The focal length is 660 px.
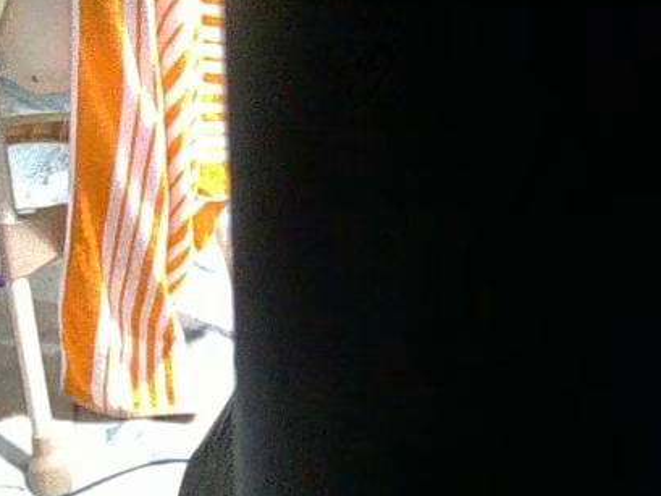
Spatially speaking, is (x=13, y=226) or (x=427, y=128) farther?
(x=13, y=226)

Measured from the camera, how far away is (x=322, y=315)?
6.1cm

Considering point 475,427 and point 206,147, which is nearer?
point 475,427

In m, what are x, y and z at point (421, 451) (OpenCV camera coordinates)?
(0.009, 0.020, 0.063)

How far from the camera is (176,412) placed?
116.0 centimetres

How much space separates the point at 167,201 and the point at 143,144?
0.110 m

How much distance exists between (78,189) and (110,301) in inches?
7.64

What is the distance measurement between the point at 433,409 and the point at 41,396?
1.027m

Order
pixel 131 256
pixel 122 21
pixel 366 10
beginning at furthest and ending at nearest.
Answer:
pixel 131 256
pixel 122 21
pixel 366 10

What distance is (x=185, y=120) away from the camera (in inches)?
39.14

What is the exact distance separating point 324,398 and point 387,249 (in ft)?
0.051

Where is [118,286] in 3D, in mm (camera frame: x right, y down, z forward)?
(-335, 61, 1024)

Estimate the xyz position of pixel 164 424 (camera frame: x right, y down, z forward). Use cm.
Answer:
(-29.6, 31.2, 114.3)

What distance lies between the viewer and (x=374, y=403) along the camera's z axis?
0.063m

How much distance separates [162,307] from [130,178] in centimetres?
25.0

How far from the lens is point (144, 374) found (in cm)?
112.5

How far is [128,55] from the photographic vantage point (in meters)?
0.877

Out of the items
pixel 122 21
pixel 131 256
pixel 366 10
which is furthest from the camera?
pixel 131 256

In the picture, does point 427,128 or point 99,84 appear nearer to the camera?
point 427,128

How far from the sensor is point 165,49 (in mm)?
919

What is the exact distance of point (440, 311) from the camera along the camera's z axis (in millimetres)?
61

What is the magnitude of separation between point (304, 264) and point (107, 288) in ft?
3.342

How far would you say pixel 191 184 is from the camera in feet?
3.474
